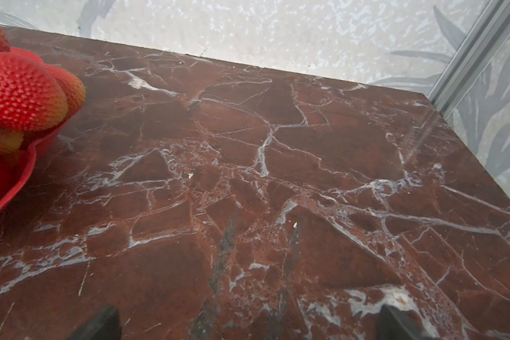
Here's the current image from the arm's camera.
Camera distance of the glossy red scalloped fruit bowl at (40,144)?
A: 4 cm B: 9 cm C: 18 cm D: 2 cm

C

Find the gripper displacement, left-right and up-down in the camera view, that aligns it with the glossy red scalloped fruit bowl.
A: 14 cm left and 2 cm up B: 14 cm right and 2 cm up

A

